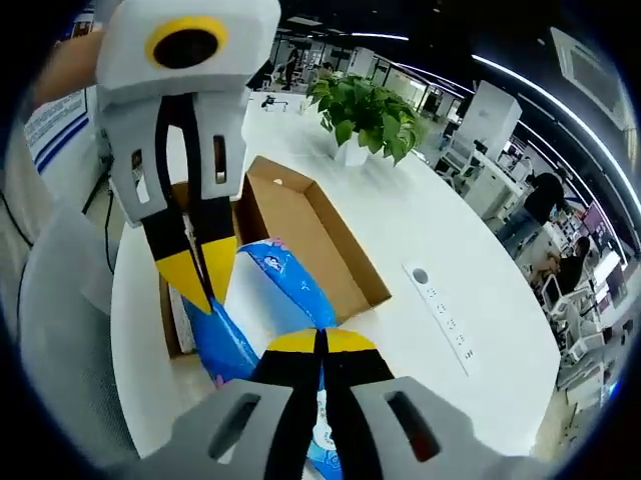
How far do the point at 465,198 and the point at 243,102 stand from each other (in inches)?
125.67

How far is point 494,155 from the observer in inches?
131.81

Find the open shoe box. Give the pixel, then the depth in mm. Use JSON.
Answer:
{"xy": [300, 225], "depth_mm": 370}

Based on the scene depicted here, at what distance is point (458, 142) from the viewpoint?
243.7cm

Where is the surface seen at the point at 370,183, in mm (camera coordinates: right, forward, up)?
(151, 628, 164)

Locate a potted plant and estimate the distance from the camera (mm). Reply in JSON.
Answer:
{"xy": [366, 111], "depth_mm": 497}

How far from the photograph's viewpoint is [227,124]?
9.3 centimetres

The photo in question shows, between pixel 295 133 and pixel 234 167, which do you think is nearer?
pixel 234 167

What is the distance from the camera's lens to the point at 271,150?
24.72 inches

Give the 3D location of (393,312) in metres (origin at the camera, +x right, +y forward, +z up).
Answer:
(0.127, 0.341, -0.135)

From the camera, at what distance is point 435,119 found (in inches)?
181.71

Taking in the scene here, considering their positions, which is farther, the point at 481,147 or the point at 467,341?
the point at 481,147

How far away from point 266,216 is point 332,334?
0.238 meters

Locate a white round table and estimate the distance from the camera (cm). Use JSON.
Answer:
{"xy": [441, 230], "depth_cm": 56.1}

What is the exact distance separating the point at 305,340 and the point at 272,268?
0.229 ft

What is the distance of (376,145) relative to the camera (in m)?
0.558

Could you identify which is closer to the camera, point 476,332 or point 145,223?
point 145,223

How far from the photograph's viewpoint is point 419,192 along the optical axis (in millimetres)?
686

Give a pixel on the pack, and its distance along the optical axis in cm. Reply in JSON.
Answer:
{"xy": [265, 300], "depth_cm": 13.9}

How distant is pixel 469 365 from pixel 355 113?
0.669 meters

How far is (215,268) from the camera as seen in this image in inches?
4.18
